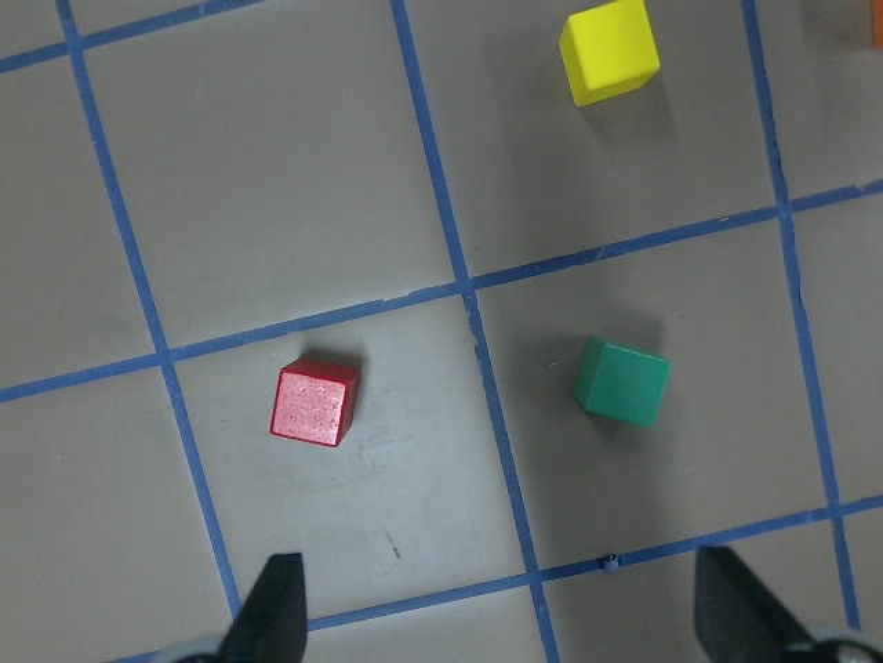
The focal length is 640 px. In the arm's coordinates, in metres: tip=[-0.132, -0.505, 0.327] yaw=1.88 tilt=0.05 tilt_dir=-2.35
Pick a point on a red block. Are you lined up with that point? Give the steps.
Red block: pixel (315, 404)
Going straight down, the gripper lands at: (474, 378)
Offset right in the picture ≈ -0.111 m
Offset up in the picture ≈ -0.010 m
Picture right, in the arm's axes = (cos(yaw), sin(yaw)) = (cos(1.88), sin(1.88)) = (-0.304, 0.953)
Picture up, in the arm's axes = (-sin(yaw), cos(yaw)) = (-0.953, -0.304)
Move = offset right · picture right + offset up · picture up = -0.111 · (-0.304, 0.953) + (-0.010) · (-0.953, -0.304) = (0.043, -0.103) m
New position = tip + move = (-0.132, -0.505) + (0.043, -0.103) = (-0.089, -0.608) m
Length of the move = √(0.043² + (-0.103)²) = 0.112 m
Lined up (within 0.02 m)? 0.112 ≥ 0.02, so no
